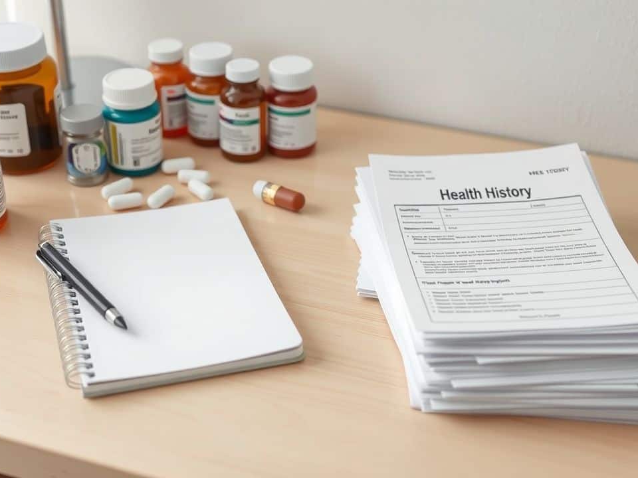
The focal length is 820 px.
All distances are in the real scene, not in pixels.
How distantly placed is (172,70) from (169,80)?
0.01 m

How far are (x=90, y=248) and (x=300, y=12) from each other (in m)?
0.41

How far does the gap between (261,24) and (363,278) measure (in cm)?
42

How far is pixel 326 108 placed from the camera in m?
1.07

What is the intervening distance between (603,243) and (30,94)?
59 cm

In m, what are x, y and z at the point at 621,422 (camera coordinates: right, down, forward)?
(0.23, 0.14, 0.64)

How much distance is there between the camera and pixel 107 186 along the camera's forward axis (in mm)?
874

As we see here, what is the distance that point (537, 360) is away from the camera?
62 centimetres

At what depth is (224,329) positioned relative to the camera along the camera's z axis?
2.23 ft

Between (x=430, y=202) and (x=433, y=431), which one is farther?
(x=430, y=202)

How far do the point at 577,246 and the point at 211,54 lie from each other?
1.50 ft

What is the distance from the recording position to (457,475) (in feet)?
1.92

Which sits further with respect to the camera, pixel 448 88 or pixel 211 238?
pixel 448 88

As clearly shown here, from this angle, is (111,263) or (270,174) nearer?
(111,263)

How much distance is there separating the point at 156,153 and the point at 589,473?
0.56 metres

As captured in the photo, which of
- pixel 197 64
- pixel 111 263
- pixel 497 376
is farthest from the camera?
pixel 197 64

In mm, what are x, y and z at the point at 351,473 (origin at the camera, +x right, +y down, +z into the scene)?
(23, 165, 579)

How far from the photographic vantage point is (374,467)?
58 centimetres

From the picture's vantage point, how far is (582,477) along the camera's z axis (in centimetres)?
59

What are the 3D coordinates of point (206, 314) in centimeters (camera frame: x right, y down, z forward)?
(-10, 6, 70)

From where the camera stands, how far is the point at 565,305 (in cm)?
64

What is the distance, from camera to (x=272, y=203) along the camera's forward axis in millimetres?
872

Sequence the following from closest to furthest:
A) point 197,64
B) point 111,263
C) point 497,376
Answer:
point 497,376 → point 111,263 → point 197,64
